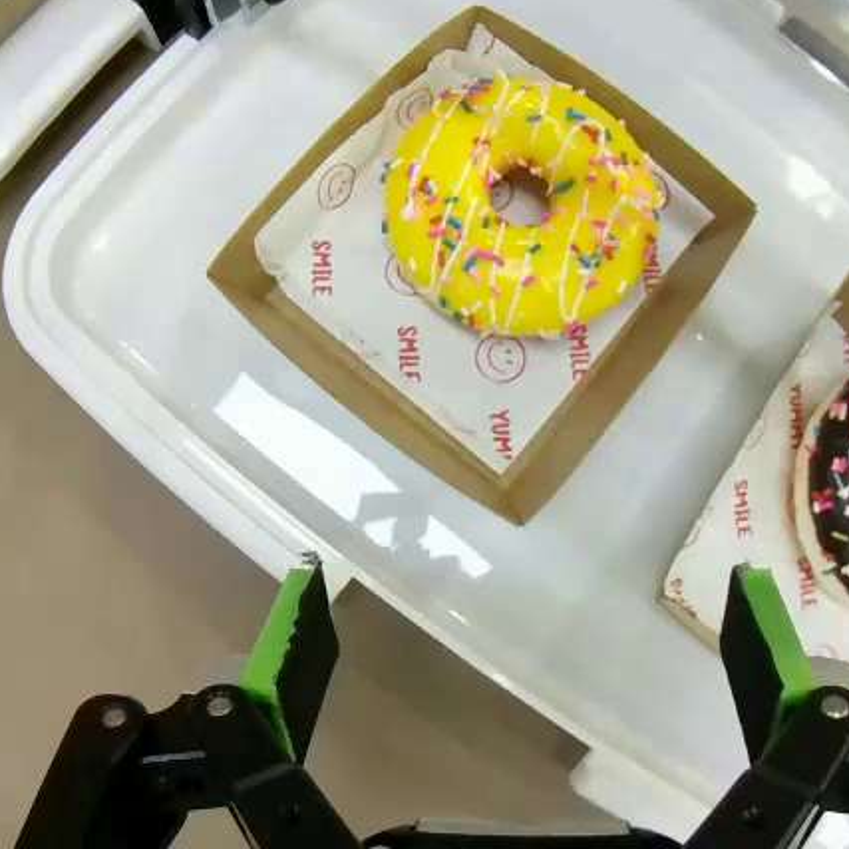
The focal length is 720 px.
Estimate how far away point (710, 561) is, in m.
0.233
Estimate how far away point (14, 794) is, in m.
0.211
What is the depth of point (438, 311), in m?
0.251
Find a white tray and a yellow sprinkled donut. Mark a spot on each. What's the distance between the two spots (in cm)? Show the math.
White tray: pixel (547, 601), depth ≈ 23.8 cm
Yellow sprinkled donut: pixel (504, 277), depth ≈ 22.4 cm
Difference in the image plane ≈ 10.8 cm
Depth difference = 23.8 − 22.4 = 1.4 cm
Straight-line distance = √(difference in the image plane² + depth difference²) = √(10.8² + 1.4²) = 10.9 cm
